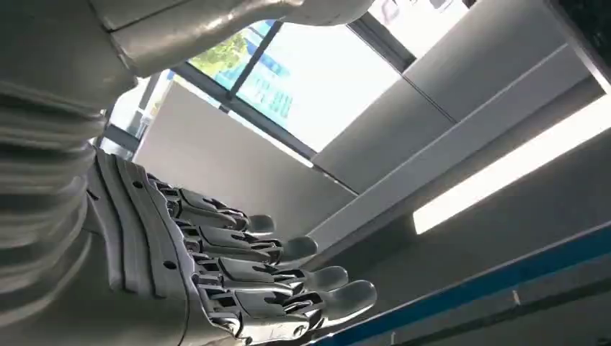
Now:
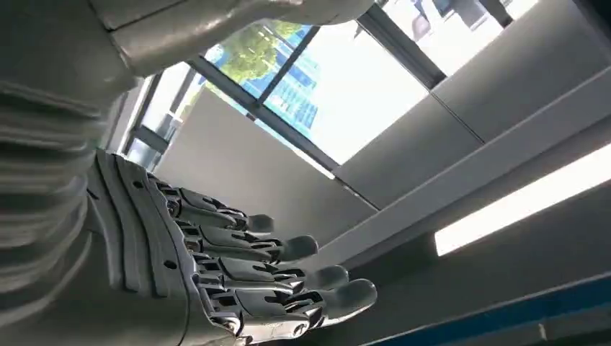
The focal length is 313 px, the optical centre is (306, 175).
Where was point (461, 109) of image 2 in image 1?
[432, 91]
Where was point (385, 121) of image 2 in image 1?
[360, 106]
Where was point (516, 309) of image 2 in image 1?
[492, 278]
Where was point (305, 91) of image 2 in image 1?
[278, 80]
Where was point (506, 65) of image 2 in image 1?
[473, 45]
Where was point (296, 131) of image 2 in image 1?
[271, 121]
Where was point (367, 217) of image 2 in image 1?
[347, 202]
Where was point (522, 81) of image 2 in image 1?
[489, 59]
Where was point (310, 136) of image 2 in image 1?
[285, 125]
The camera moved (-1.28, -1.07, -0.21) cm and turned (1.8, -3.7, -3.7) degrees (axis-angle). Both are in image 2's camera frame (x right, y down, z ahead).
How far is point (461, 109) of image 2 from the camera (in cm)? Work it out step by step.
Same point in image 1: (432, 91)
Lens distortion: small
With the camera's turn undone = (432, 91) rotated by (-1.8, 3.7, 3.7) degrees = (460, 108)
Parallax in x = 460 − 461 = -1 px, too small to triangulate
Depth by eye ≈ 292.9 cm
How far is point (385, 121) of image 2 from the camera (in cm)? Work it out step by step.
Same point in image 1: (360, 106)
Lens distortion: small
With the camera's turn undone = (360, 106) rotated by (-1.8, 3.7, 3.7) degrees = (385, 120)
Parallax in y = 120 − 121 = -1 px, too small to triangulate
Depth by eye ≈ 321.4 cm
